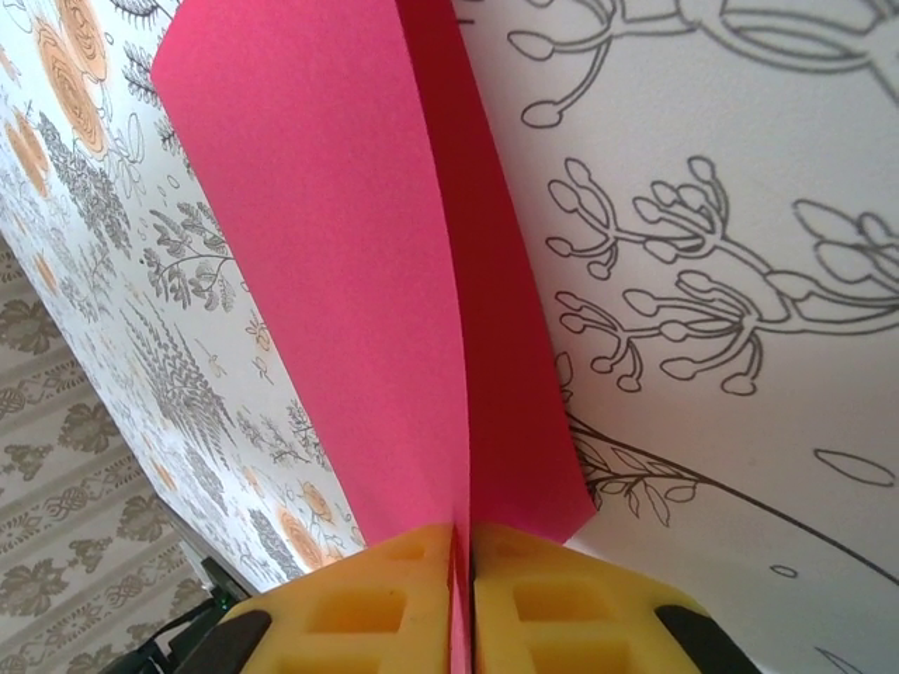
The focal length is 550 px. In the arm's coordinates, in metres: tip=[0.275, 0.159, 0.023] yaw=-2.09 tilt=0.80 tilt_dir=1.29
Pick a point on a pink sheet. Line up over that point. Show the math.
Pink sheet: at (329, 120)
Spot straight below the gripper: (516, 494)
Error right in the image ≈ -0.039 m
Error up in the image ≈ 0.062 m
Image right, in the arm's axes = (cos(yaw), sin(yaw)) = (cos(-2.09), sin(-2.09)) = (-0.496, -0.868)
Image up, in the arm's axes = (-sin(yaw), cos(yaw)) = (0.868, -0.496)
Move = error right × image right + error up × image up = -0.039 × (-0.496, -0.868) + 0.062 × (0.868, -0.496) = (0.073, 0.003) m
New position = tip + move = (0.275, 0.159) + (0.073, 0.003) = (0.348, 0.162) m
Length of the move = √(0.073² + 0.003²) = 0.073 m
Already lined up (within 0.02 m)? 0.073 ≥ 0.02, so no
